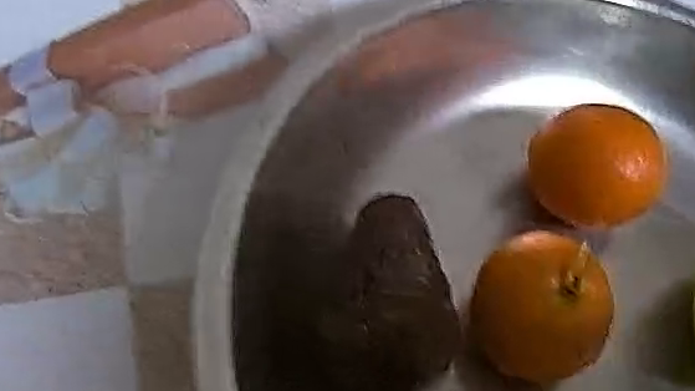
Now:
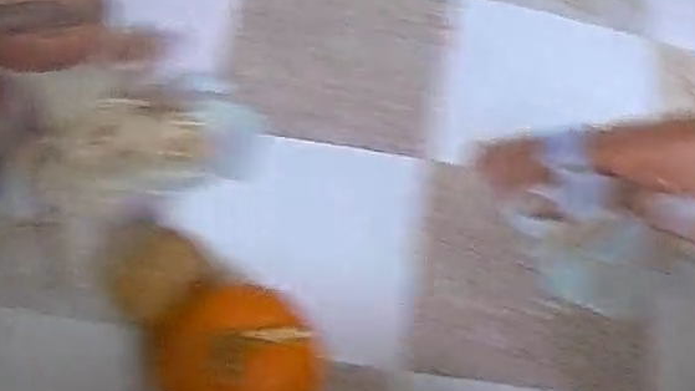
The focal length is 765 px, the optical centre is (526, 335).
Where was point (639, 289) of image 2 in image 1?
[109, 177]
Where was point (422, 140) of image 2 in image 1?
out of view
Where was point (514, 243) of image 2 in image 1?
out of view
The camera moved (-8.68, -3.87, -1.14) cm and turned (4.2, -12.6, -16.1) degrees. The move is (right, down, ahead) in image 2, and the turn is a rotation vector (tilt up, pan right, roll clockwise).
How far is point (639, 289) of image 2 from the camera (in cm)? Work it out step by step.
In image 1: (109, 177)
Lens distortion: too large to triangulate
Depth by eye ≈ 21.2 cm
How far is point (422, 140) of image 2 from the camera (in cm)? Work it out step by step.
In image 1: out of view, so can't triangulate
Depth by eye ≈ 20.8 cm
